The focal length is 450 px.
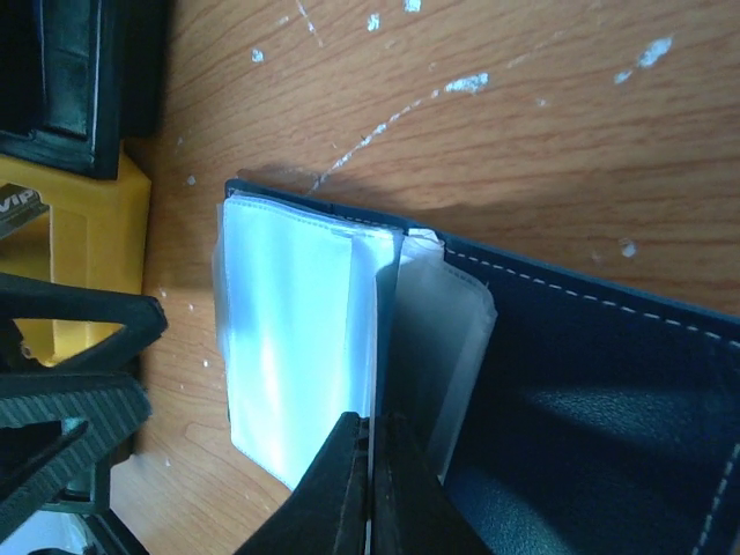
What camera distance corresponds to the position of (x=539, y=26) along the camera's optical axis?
84 mm

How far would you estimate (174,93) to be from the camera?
0.19m

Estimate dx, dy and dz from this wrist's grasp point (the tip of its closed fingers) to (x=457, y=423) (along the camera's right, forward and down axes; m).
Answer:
(0.019, 0.009, 0.002)

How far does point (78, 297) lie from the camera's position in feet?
0.54

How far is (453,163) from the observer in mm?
102

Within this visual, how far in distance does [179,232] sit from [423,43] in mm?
150

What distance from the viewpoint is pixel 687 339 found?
0.07 m

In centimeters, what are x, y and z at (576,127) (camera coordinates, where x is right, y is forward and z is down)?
(3.8, 8.3, -2.7)

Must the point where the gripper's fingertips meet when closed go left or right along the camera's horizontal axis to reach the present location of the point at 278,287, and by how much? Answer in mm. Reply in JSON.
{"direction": "left", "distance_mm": 29}

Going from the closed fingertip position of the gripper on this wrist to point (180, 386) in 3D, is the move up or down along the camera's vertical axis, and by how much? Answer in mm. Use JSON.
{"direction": "down", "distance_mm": 27}

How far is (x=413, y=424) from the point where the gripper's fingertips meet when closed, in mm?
20

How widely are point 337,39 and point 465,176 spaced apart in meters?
0.06

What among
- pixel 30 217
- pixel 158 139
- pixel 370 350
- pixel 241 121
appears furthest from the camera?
pixel 30 217

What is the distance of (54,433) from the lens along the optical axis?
0.13 metres

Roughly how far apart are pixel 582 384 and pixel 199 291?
169 mm

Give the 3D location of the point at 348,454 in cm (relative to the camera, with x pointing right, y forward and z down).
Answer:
(-0.3, 7.0, 2.8)

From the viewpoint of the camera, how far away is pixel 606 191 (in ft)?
0.27

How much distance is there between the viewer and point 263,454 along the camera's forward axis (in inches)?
6.31

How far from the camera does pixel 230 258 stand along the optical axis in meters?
0.15

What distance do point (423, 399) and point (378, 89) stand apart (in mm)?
78

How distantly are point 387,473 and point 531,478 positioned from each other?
0.04 m

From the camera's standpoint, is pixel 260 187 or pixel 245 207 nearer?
pixel 245 207

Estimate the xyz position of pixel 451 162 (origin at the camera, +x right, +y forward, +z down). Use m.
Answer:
(0.019, 0.103, -0.026)

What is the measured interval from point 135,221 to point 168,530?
0.699 ft

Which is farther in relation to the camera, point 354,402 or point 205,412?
point 205,412

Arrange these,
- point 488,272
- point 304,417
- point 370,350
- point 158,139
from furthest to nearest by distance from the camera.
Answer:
point 158,139, point 304,417, point 370,350, point 488,272

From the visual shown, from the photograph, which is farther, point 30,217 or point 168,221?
point 30,217
